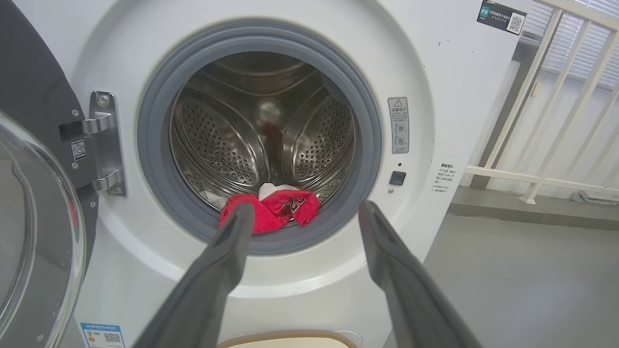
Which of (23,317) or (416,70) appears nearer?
(23,317)

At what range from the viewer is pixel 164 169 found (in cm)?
36.5

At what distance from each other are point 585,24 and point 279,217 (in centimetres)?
167.9

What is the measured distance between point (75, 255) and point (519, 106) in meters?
1.800

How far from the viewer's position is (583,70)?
51.50 inches

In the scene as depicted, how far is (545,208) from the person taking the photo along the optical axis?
1.480m

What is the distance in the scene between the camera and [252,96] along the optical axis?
2.231ft

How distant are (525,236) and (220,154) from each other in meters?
1.515

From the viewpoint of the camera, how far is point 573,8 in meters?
1.115

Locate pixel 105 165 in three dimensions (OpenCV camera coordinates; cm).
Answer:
(-26.7, -1.1, 33.6)

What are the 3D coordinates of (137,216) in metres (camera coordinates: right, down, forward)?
(-0.254, 0.064, 0.379)

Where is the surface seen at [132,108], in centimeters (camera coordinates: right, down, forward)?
(-22.0, -8.1, 32.4)

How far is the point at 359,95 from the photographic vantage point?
34.9 centimetres

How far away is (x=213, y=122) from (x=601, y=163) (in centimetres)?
216.6

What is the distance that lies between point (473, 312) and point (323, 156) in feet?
2.210

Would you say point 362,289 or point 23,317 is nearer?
point 23,317

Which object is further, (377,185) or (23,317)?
(377,185)

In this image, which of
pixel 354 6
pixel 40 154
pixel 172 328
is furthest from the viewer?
pixel 354 6

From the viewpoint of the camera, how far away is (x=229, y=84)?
2.178 ft

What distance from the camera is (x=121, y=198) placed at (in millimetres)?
364

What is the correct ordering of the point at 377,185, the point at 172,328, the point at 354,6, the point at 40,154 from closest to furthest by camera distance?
1. the point at 172,328
2. the point at 40,154
3. the point at 354,6
4. the point at 377,185

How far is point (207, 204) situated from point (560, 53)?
5.819 feet

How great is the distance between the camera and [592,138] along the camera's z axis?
142.6 centimetres
